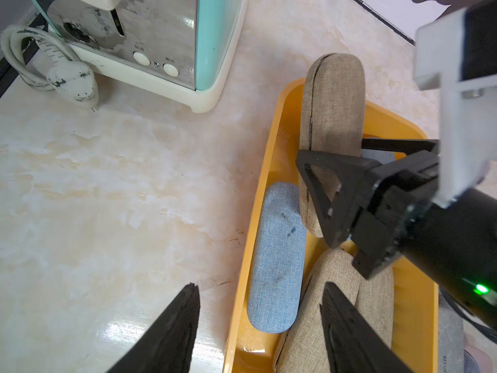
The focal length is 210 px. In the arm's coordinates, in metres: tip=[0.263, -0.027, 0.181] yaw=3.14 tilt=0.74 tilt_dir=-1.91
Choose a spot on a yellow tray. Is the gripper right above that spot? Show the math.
Yellow tray: at (252, 345)
Where the gripper would land: (216, 256)
Offset right in the picture ≈ 0.044 m
Offset up in the picture ≈ -0.094 m
Picture right, in the arm's axes = (cos(yaw), sin(yaw)) = (cos(3.14), sin(3.14)) = (-1.000, 0.002)
Picture up, in the arm's axes = (-sin(yaw), cos(yaw)) = (-0.002, -1.000)
Move = offset right × picture right + offset up × picture up = 0.044 × (-1.000, 0.002) + (-0.094) × (-0.002, -1.000) = (-0.044, 0.094) m
Target = tip + move = (0.263, -0.027) + (-0.044, 0.094) = (0.219, 0.067) m
Length of the move = √((-0.044)² + 0.094²) = 0.104 m
Lined up (within 0.02 m)? 0.104 ≥ 0.02, so no
